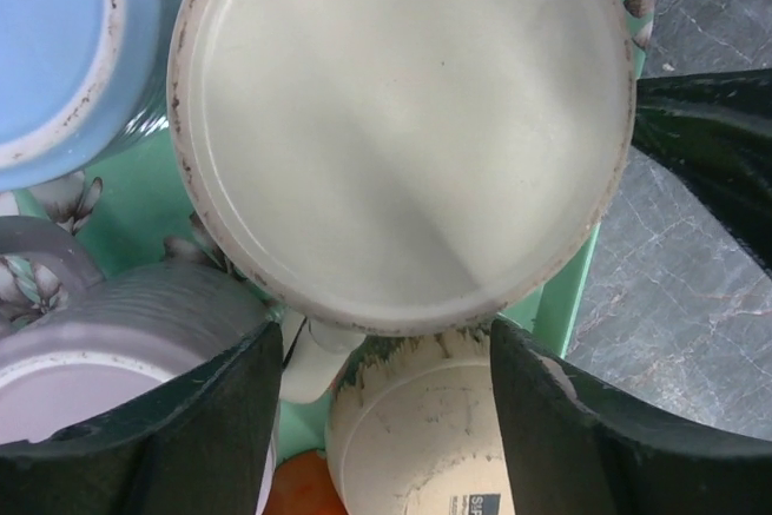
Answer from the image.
Estimate how far from the lens the handle @ x=27, y=236 is.
18.7cm

How far is the cream ceramic mug @ x=402, y=112 displaced sideways from the gripper fingers?
0.4cm right

So how far away from us is the light blue mug @ x=24, y=76 in this picture?
12.1cm

